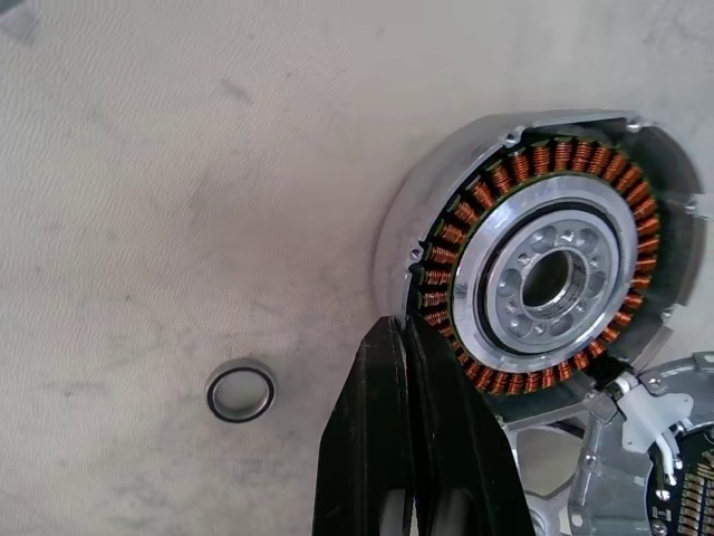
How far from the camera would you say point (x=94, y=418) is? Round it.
11 centimeters.

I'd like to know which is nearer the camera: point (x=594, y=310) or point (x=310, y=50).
Point (x=310, y=50).

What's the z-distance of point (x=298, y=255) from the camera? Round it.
11 centimeters.

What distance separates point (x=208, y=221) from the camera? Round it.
10 centimeters.

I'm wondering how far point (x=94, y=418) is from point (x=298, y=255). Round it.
6 centimeters.

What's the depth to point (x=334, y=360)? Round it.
12 centimeters.

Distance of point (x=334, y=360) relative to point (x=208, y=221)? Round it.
5 centimeters.

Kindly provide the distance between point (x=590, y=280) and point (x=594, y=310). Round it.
1 centimeter.

